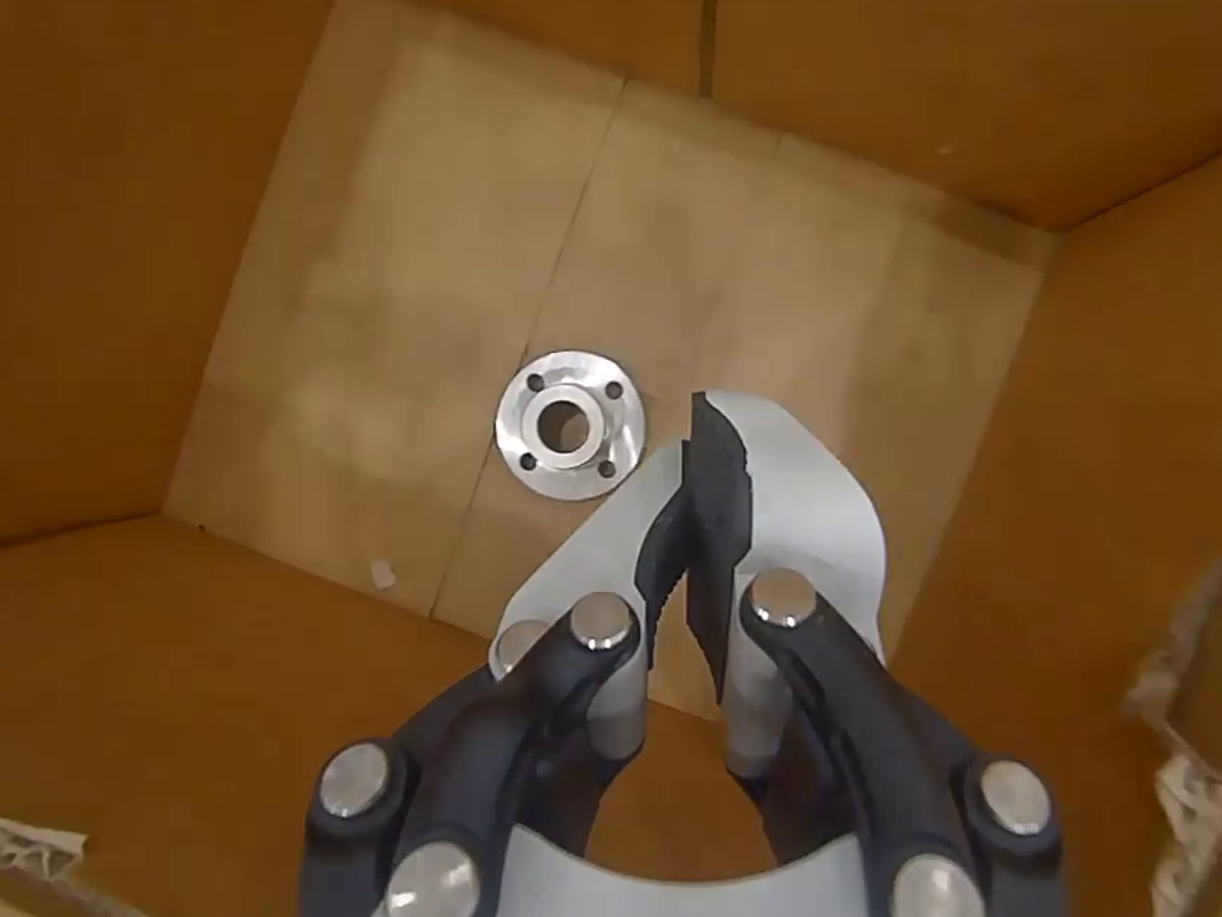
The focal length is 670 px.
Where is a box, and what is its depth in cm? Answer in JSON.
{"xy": [949, 11], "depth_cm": 15.2}
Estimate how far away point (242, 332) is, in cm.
25.0
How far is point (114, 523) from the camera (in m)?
0.229
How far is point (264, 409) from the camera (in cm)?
25.2
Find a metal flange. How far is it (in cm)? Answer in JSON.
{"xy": [567, 421], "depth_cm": 24.6}
